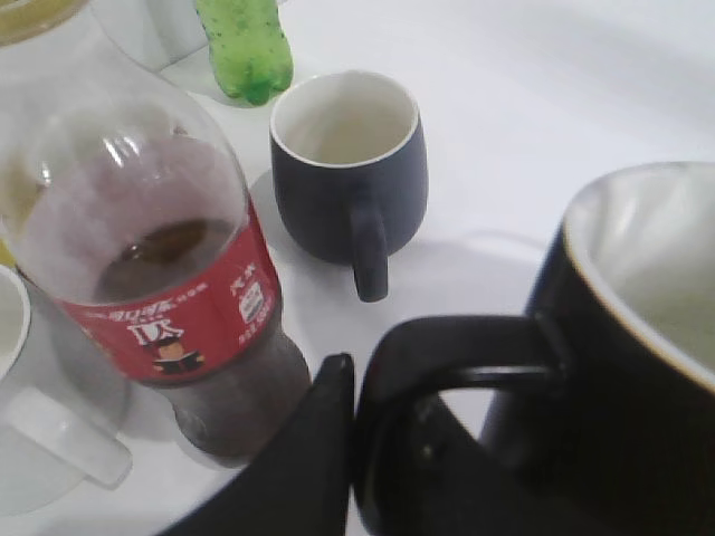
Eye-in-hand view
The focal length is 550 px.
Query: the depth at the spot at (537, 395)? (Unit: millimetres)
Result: 90 mm.
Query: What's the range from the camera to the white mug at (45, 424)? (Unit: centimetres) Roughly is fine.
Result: 21 cm.
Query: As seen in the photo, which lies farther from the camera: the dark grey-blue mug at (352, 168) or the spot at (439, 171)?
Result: The spot at (439, 171).
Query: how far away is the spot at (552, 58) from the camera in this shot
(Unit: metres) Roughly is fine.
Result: 0.44 m.
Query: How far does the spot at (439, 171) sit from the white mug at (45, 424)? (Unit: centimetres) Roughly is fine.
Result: 27 cm.
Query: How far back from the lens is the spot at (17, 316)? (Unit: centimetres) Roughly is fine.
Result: 25 cm.
